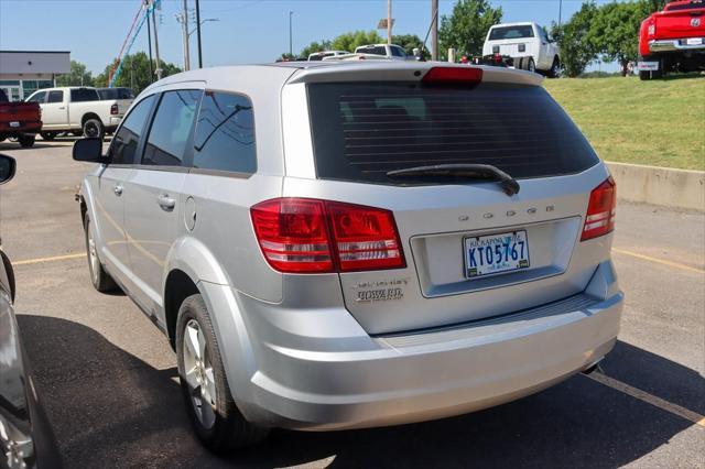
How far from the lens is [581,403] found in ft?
11.9

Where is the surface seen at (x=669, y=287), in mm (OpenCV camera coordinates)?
(2815, 475, 5824)

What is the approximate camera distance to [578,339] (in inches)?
111

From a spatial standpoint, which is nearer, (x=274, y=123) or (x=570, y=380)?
(x=274, y=123)

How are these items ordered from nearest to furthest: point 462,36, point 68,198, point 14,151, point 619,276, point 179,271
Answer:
1. point 179,271
2. point 619,276
3. point 68,198
4. point 14,151
5. point 462,36

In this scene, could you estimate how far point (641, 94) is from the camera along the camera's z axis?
1645 cm

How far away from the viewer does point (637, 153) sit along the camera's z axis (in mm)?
11617

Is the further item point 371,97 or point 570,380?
point 570,380

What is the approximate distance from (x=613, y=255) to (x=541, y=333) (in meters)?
4.71

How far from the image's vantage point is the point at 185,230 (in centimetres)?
313

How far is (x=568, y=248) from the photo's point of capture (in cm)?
292

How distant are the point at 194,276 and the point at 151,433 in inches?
36.3

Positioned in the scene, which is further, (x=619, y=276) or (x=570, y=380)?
(x=619, y=276)

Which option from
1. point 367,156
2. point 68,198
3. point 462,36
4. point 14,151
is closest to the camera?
point 367,156

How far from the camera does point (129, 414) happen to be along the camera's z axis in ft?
11.4

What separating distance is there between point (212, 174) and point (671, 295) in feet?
14.2

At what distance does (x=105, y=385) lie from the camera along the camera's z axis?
3830 mm

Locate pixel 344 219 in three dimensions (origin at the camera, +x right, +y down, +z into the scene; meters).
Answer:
(-0.03, -0.06, 2.43)

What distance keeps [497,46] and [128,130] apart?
2083 cm

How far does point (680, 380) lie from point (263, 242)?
285 centimetres

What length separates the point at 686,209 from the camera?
9.43 meters

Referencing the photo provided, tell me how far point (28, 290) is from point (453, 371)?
15.1ft

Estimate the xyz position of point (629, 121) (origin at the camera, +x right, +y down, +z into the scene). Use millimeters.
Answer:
(6034, -2459, 14273)
